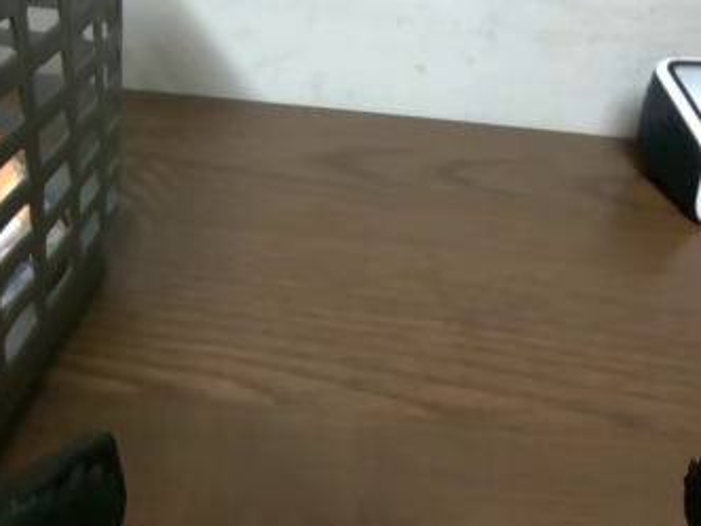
Question: With the surface at (144, 227) as zero, what's the depth of the surface at (406, 119)? Answer in mm.
Answer: Around 162 millimetres, I think.

Question: is the surface at (440, 317) further away than 500 millimetres from cam
Return a boolean.
Answer: False

Question: Say the depth of the surface at (651, 110). Answer in mm.
Answer: About 518 millimetres.

Question: What is the direct line distance between the surface at (440, 317) and the surface at (406, 119)? Answer in mm.
Answer: About 264 millimetres.

Question: Need depth of the surface at (385, 62) from the camera. Answer in mm.
Answer: 578 millimetres from the camera.

Question: Which one is less deep in the scene, the surface at (340, 470) or the surface at (324, 172)?
Answer: Going with the surface at (340, 470).

Question: I need the actual distance from the surface at (324, 172) to the surface at (144, 227), not the on-screen one. Answer in mm.
Answer: I get 137 millimetres.

Question: Tell me how far it is between the surface at (651, 110) and the surface at (340, 470). Answer in mm.
Answer: Roughly 390 millimetres.

